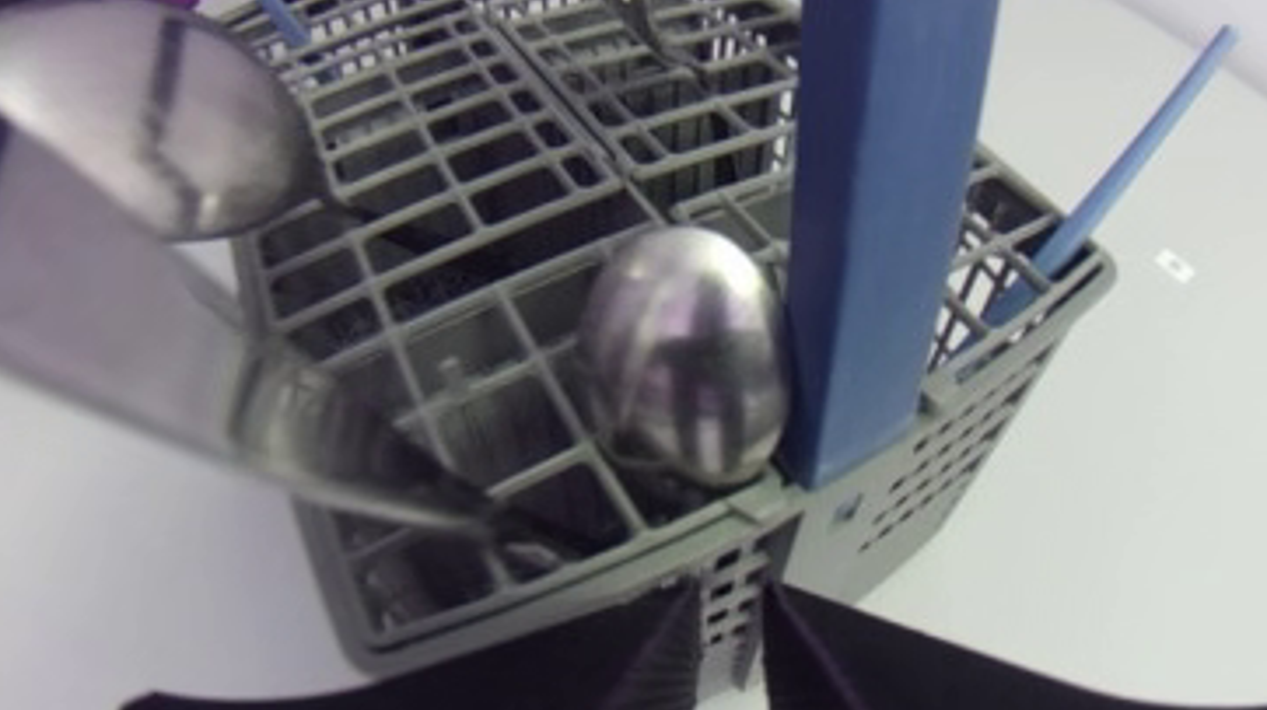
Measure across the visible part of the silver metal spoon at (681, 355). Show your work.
Physical span ≈ 3.3 cm
Edge pixels: (668, 230), (695, 483)
Span in the image = √((695 - 668)² + (483 - 230)²) = 254 px
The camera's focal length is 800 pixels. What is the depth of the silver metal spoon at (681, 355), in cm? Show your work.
Distance = focal length · physical span / span in the image = 800 · 3.3 / 254 = 10.4 cm
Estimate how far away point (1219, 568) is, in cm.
23.7
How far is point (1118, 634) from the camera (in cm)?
22.2
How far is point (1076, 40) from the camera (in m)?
0.45
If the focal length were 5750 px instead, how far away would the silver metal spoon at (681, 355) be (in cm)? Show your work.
Distance = focal length · physical span / span in the image = 5750 · 3.3 / 254 = 74.7 cm
